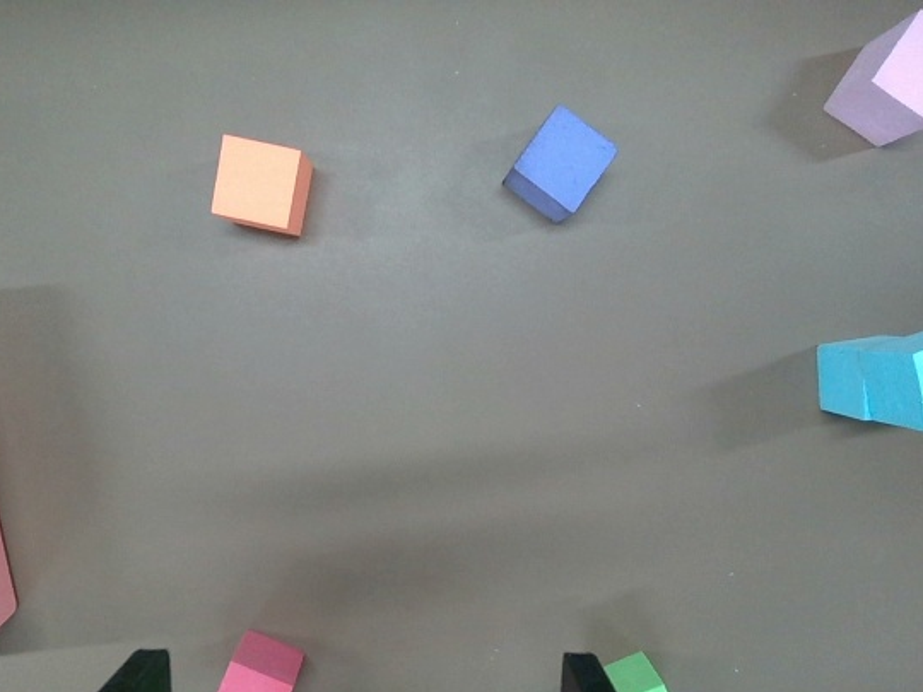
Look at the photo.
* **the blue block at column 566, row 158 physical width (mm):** 56
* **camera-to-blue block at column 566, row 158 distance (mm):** 498
